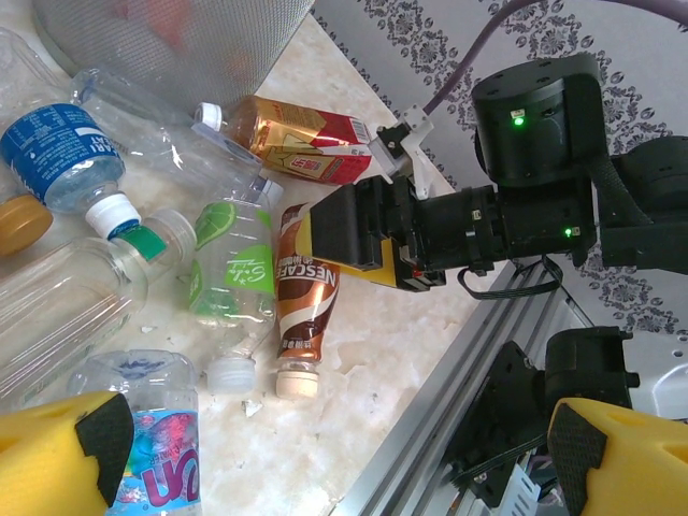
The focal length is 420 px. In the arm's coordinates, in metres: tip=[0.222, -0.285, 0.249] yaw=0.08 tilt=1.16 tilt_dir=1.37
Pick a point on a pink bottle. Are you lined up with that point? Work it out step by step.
Pink bottle: at (161, 473)
Where the gripper would land if lowered straight down: (157, 491)
Gap right in the image: about 0.001 m
Gap up in the image: about 0.009 m
Image right, in the arm's axes = (cos(yaw), sin(yaw)) = (cos(0.08), sin(0.08)) = (0.997, 0.080)
Image up, in the arm's axes = (-sin(yaw), cos(yaw)) = (-0.080, 0.997)
Move = gap right * image right + gap up * image up = 0.001 * (0.997, 0.080) + 0.009 * (-0.080, 0.997) = (0.000, 0.009) m
Goal = tip + move = (0.222, -0.285) + (0.000, 0.009) = (0.222, -0.276) m
Distance to move = sqrt(0.000^2 + 0.009^2) = 0.009 m
Lined up (within 0.02 m)? 0.009 < 0.02, so yes
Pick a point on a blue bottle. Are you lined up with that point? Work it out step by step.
Blue bottle: at (48, 145)
Where the gripper would land if lowered straight down: (157, 491)
Gap right in the image: about -0.114 m
Gap up in the image: about 0.189 m
Image right, in the arm's axes = (cos(yaw), sin(yaw)) = (cos(0.08), sin(0.08)) = (0.997, 0.080)
Image up, in the arm's axes = (-sin(yaw), cos(yaw)) = (-0.080, 0.997)
Move = gap right * image right + gap up * image up = -0.114 * (0.997, 0.080) + 0.189 * (-0.080, 0.997) = (-0.129, 0.179) m
Goal = tip + move = (0.222, -0.285) + (-0.129, 0.179) = (0.093, -0.106) m
Distance to move = sqrt((-0.129)^2 + 0.179^2) = 0.221 m
Lined up (within 0.02 m)? 0.221 >= 0.02, so no
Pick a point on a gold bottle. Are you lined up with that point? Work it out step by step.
Gold bottle: at (306, 145)
Where the gripper would land if lowered straight down: (157, 491)
Gap right in the image: about 0.068 m
Gap up in the image: about 0.309 m
Image right, in the arm's axes = (cos(yaw), sin(yaw)) = (cos(0.08), sin(0.08)) = (0.997, 0.080)
Image up, in the arm's axes = (-sin(yaw), cos(yaw)) = (-0.080, 0.997)
Move = gap right * image right + gap up * image up = 0.068 * (0.997, 0.080) + 0.309 * (-0.080, 0.997) = (0.043, 0.314) m
Goal = tip + move = (0.222, -0.285) + (0.043, 0.314) = (0.265, 0.029) m
Distance to move = sqrt(0.043^2 + 0.314^2) = 0.317 m
Lined up (within 0.02 m)? 0.317 >= 0.02, so no
